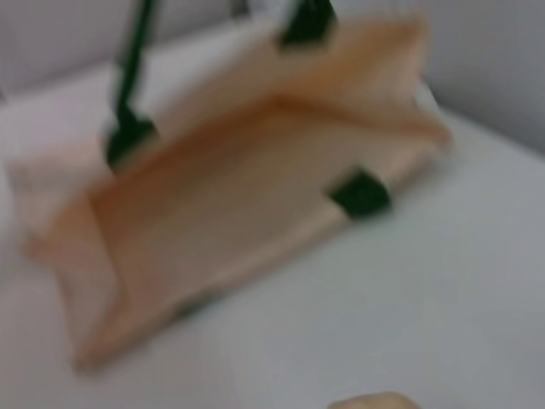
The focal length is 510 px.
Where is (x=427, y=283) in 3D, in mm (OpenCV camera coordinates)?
(105, 54, 362)

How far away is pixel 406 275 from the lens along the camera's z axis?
0.37 metres

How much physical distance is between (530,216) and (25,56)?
67.5 centimetres

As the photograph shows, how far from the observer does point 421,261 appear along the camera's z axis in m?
0.38

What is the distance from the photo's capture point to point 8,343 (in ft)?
1.25

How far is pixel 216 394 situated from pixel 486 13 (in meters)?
0.39

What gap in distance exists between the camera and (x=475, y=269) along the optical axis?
0.37m

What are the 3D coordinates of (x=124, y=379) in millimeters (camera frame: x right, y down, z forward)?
(-100, 113, 338)

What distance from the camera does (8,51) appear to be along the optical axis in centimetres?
71.6

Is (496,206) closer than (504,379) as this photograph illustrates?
No

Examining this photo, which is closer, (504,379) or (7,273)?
(504,379)

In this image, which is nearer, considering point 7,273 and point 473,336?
point 473,336

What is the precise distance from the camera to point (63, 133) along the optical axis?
0.63 m

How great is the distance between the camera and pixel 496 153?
18.57 inches

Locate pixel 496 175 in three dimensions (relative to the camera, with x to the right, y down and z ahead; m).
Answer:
(0.187, -0.026, 0.446)

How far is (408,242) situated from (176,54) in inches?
21.01

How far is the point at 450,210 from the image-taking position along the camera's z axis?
1.372 feet

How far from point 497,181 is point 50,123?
528 mm

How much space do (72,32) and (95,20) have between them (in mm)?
38

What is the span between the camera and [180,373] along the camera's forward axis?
33.5cm

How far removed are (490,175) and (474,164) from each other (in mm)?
22
